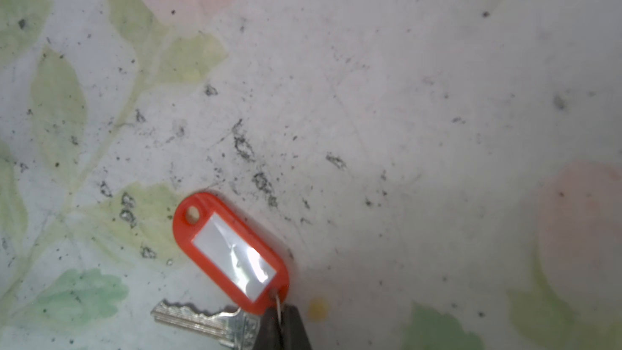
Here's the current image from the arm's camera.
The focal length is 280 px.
The red-tagged key seen at <218, 241> — how long is it?
Answer:
approx. 1.7 inches
Can I get the width of the red-tagged key seen at <218, 241>?
Answer:
approx. 0.9 inches
i need the depth for the red-tagged key seen at <218, 241>
Answer:
approx. 4.0 inches
